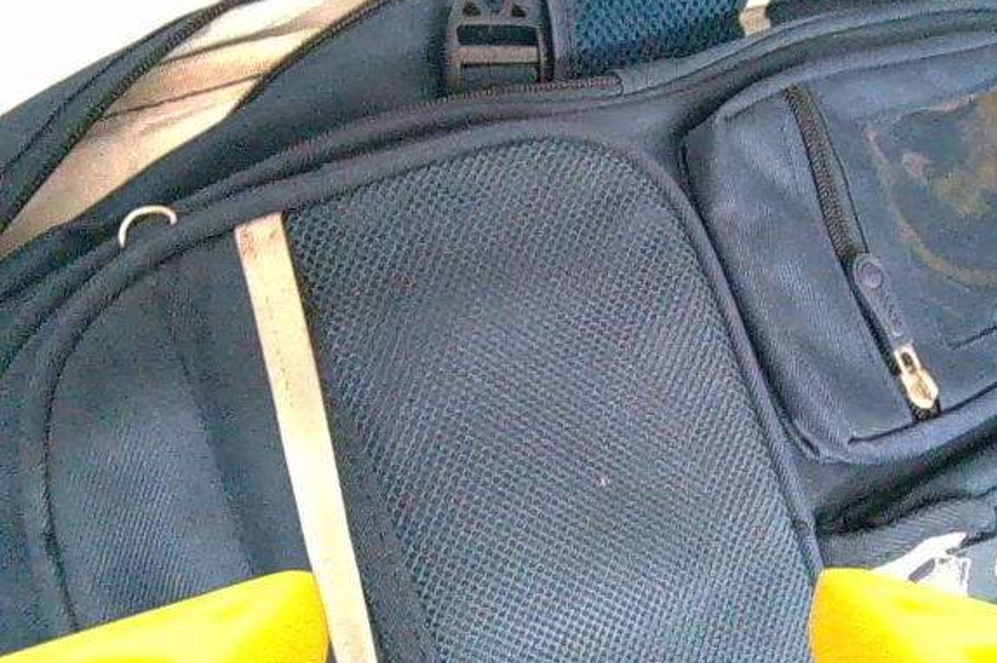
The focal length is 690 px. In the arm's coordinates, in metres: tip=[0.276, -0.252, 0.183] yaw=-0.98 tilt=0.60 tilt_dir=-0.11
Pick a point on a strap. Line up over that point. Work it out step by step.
Strap: at (261, 240)
Where the gripper would land: (454, 502)
Offset right in the picture ≈ -0.039 m
Offset up in the picture ≈ 0.057 m
Picture right, in the arm's axes = (cos(yaw), sin(yaw)) = (cos(-0.98), sin(-0.98)) = (0.557, -0.830)
Picture up, in the arm's axes = (-sin(yaw), cos(yaw)) = (0.830, 0.557)
Move = offset right × picture right + offset up × picture up = -0.039 × (0.557, -0.830) + 0.057 × (0.830, 0.557) = (0.026, 0.064) m
Target = tip + move = (0.276, -0.252) + (0.026, 0.064) = (0.302, -0.188) m
Length of the move = √(0.026² + 0.064²) = 0.069 m
Lined up before the move (within 0.02 m)? 0.069 ≥ 0.02, so no
